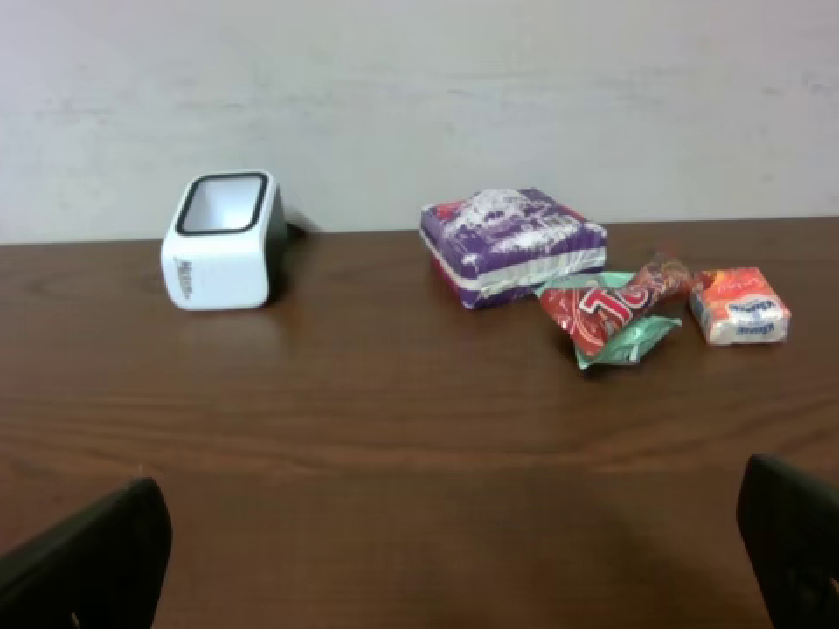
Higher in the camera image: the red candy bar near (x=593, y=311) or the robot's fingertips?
The red candy bar near (x=593, y=311).
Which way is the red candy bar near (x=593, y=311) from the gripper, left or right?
Right.
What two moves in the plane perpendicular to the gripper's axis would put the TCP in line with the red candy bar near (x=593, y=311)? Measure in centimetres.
9.3 centimetres to the right and 7.3 centimetres down.
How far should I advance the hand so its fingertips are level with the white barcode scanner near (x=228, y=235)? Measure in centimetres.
38.5 centimetres.
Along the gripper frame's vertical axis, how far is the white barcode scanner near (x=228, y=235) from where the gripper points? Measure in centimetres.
6.7 centimetres down.
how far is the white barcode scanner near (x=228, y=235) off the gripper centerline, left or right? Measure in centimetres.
17.9 centimetres to the left.
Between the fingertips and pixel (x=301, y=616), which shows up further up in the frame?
The fingertips.
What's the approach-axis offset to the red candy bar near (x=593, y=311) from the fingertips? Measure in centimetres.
24.6 centimetres.
